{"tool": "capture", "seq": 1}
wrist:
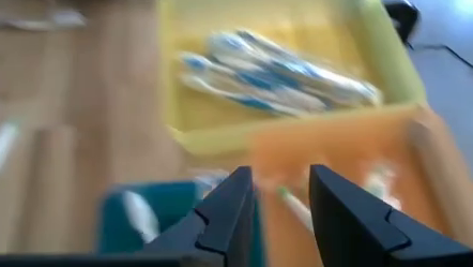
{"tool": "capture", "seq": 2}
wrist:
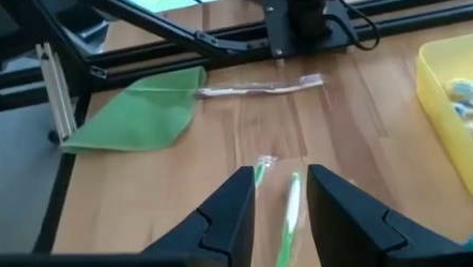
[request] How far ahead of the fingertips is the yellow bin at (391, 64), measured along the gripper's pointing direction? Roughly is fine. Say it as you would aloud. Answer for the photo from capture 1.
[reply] two hundred ninety-two millimetres
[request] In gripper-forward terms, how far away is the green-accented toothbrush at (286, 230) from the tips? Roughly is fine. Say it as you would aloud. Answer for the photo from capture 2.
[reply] two hundred seven millimetres
